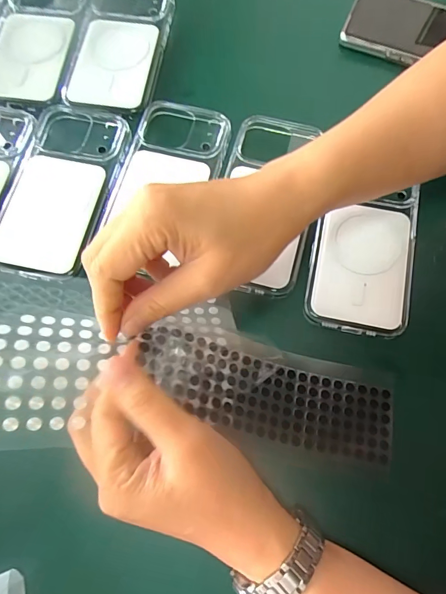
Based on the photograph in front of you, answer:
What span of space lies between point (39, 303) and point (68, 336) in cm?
3.5

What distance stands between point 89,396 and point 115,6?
395mm

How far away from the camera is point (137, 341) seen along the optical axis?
21.2 cm

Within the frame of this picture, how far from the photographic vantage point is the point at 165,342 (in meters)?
0.22

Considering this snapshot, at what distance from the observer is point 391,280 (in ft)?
0.89

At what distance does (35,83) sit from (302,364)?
1.090ft

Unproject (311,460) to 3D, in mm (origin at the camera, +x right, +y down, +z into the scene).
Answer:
(56, 104, 228)

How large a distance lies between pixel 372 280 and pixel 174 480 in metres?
0.19

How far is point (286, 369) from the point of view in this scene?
0.830 feet

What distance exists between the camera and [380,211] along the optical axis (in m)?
0.29

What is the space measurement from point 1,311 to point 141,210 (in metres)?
0.11

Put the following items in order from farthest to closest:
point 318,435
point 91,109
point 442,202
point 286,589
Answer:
point 91,109, point 442,202, point 318,435, point 286,589

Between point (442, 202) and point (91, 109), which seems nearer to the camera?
point (442, 202)

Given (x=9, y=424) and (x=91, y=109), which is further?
(x=91, y=109)

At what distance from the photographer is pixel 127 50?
1.221ft

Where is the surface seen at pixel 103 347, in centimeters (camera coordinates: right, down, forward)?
(-7.0, 3.0, 22.1)

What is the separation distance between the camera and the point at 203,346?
0.23 m

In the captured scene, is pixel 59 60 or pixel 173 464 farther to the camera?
pixel 59 60

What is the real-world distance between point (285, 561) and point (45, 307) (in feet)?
0.65

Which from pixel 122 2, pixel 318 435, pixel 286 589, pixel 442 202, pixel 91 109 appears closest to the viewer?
pixel 286 589

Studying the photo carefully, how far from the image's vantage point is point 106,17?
0.37 m

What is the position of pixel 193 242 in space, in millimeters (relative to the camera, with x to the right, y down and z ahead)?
(-14, -26, 188)

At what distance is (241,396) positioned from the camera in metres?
0.23
